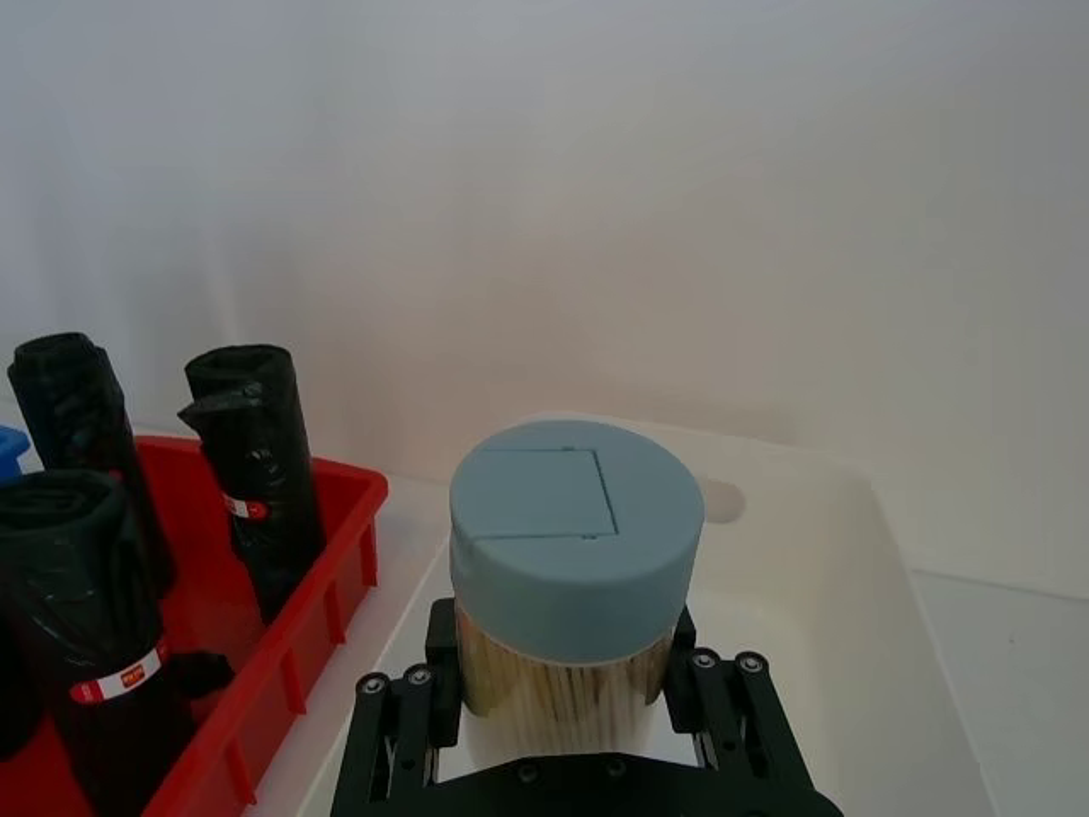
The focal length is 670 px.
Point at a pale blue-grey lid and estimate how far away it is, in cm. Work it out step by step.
Position in the image: (575, 514)
Edges: (451, 542), (696, 542)
Apparent span = 696 − 451 = 245 px
True span ≈ 4.1 cm
Distance = focal length × true span ÷ apparent span = 670 × 4.1 ÷ 245 = 11.2 cm
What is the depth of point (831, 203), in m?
0.356
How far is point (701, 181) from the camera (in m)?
0.367
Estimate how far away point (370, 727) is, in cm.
12.8
